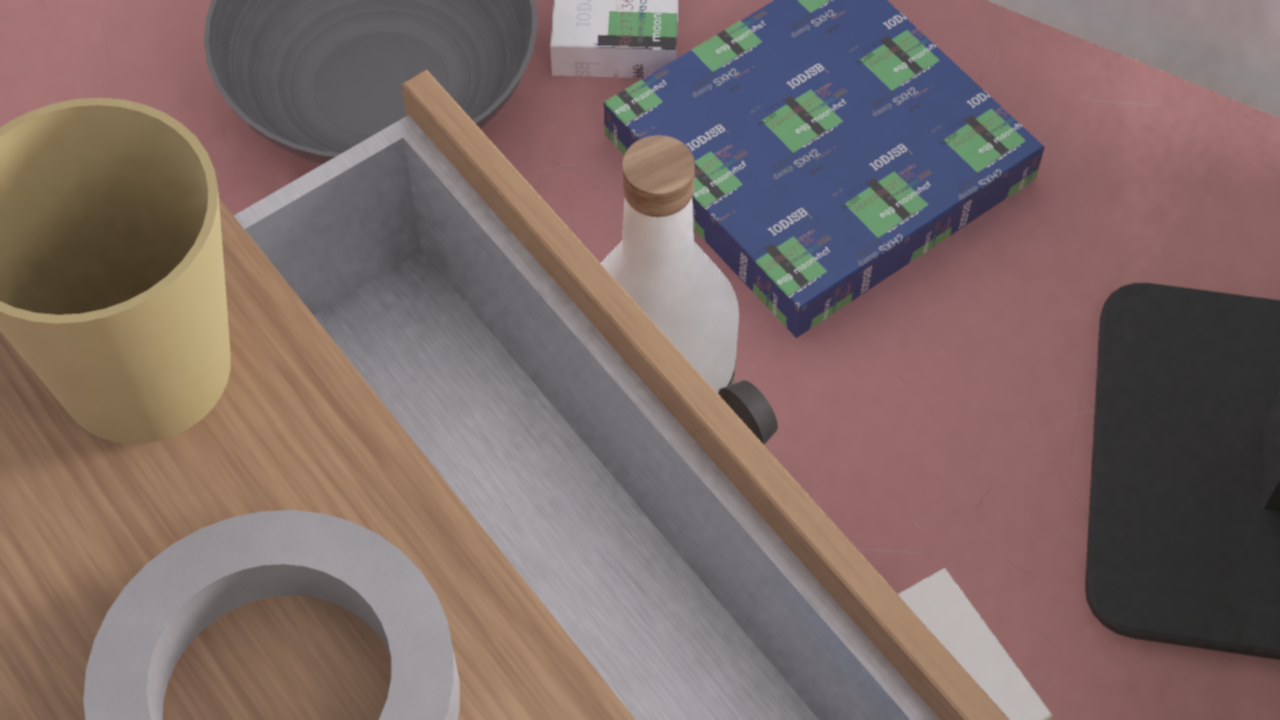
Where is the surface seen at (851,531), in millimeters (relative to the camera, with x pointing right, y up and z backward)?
(113, -92, -1104)

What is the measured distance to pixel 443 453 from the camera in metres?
0.84

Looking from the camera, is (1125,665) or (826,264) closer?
(1125,665)

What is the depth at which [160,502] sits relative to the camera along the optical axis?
0.70 meters

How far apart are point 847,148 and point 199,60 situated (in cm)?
40.5

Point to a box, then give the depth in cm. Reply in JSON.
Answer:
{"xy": [827, 148], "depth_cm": 119.5}

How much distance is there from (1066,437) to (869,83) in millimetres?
245

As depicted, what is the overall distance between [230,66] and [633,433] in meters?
0.54

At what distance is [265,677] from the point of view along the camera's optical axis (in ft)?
2.19

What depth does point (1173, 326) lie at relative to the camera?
115.9 cm

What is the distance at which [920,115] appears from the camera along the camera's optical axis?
1208mm

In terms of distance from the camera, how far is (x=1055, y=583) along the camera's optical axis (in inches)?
42.83

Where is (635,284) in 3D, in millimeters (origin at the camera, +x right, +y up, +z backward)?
(-2, 33, -908)

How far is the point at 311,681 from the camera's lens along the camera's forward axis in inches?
26.19

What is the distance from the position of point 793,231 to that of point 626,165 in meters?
0.32

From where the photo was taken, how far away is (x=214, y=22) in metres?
1.22

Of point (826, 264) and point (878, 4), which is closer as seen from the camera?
point (826, 264)
